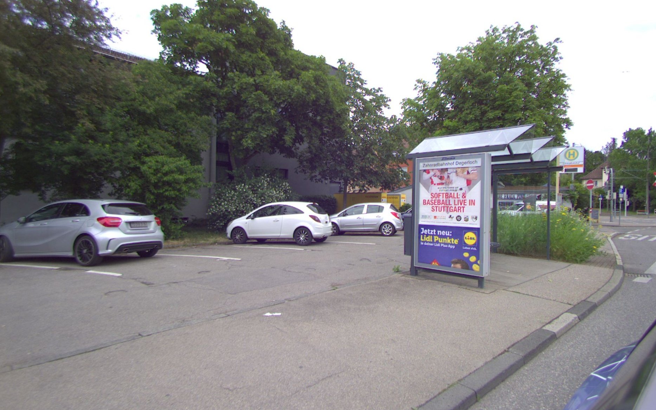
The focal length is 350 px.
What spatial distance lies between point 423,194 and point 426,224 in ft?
1.76

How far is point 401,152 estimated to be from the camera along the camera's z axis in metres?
19.3

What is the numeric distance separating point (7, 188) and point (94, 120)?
14.4 feet

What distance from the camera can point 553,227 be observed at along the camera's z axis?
9915 mm

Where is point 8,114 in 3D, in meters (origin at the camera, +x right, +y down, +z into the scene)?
(-8.27, -2.26, 8.88)

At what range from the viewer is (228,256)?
880cm

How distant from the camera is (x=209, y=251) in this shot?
9.90 m

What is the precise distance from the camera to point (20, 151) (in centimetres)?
1034

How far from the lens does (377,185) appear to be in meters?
18.9

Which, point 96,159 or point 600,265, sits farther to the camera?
point 96,159

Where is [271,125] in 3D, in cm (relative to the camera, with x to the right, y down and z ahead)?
(-225, -303, 1374)

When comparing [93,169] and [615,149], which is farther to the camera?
[615,149]

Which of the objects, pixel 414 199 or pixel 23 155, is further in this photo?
pixel 23 155

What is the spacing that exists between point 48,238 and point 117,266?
6.40 ft

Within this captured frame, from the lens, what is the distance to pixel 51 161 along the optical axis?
31.4 feet

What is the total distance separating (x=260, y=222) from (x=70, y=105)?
6.55m

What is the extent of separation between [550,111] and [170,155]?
31100 millimetres

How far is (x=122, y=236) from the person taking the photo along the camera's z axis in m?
7.39

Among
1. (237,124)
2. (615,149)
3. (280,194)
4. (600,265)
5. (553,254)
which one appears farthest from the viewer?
(615,149)

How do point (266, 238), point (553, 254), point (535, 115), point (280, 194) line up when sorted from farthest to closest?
point (535, 115) → point (280, 194) → point (266, 238) → point (553, 254)

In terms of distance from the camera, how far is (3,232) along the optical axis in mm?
8150

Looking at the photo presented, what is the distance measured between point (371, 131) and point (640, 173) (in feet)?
226

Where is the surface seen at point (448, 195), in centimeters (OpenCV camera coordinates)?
(218, -17, 635)
